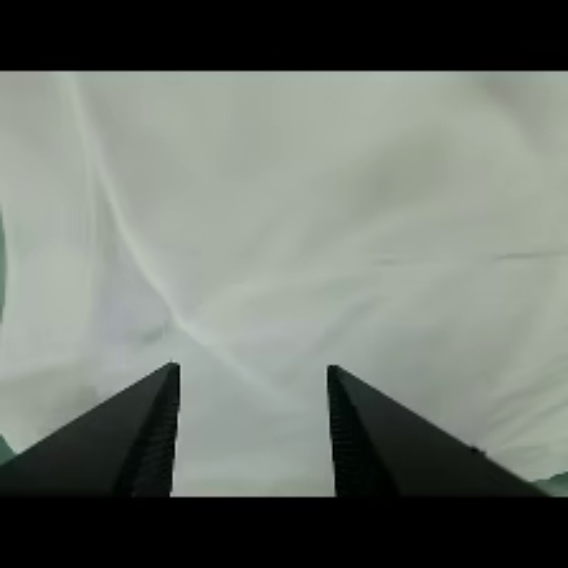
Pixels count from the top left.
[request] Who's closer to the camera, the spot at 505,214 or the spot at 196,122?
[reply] The spot at 196,122
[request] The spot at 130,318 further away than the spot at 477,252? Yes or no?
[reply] No
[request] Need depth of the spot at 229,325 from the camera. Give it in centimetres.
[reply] 24.3 cm
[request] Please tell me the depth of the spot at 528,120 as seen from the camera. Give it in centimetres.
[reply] 21.4 cm
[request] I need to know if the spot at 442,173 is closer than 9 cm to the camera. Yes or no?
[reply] No
